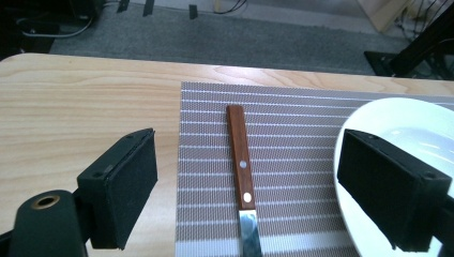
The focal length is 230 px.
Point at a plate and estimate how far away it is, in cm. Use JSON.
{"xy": [411, 122], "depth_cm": 22.8}
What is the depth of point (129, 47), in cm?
115.6
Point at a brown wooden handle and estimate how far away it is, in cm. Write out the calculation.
Position in the image: (236, 112)
Opposite edges: (234, 105), (247, 209)
Size in the image = √((247 − 234)² + (209 − 105)²) = 105 px
Real size ≈ 9.7 cm
Depth = focal length × real size ÷ size in the image = 230 × 9.7 ÷ 105 = 21.2 cm
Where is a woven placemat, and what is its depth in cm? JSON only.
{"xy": [297, 117], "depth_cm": 24.5}
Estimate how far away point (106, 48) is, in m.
1.123
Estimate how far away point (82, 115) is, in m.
0.207
